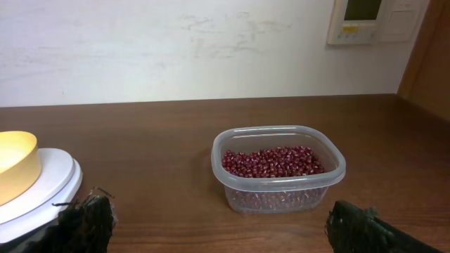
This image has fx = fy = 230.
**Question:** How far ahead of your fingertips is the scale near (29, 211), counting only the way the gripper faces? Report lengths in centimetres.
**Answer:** 12.8cm or so.

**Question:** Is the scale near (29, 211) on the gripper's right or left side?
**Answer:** The scale near (29, 211)? left.

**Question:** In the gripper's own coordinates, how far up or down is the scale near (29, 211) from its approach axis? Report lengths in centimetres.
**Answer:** The gripper should go 13.3cm down.

